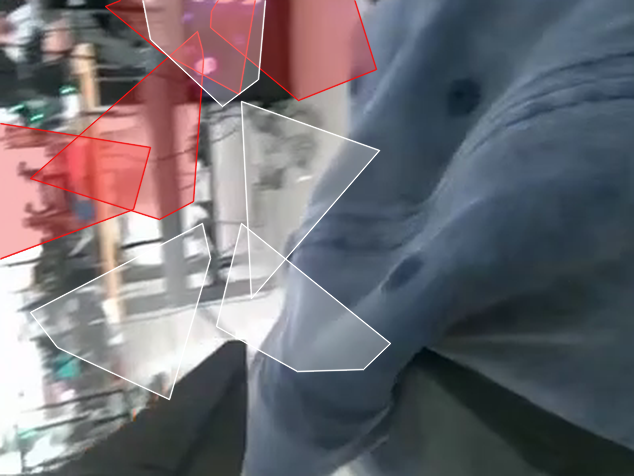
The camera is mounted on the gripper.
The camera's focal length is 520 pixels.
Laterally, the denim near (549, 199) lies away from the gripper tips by 0.044 meters to the right.
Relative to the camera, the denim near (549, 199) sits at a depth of 0.099 meters.
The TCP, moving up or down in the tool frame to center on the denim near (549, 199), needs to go 0.034 meters up.
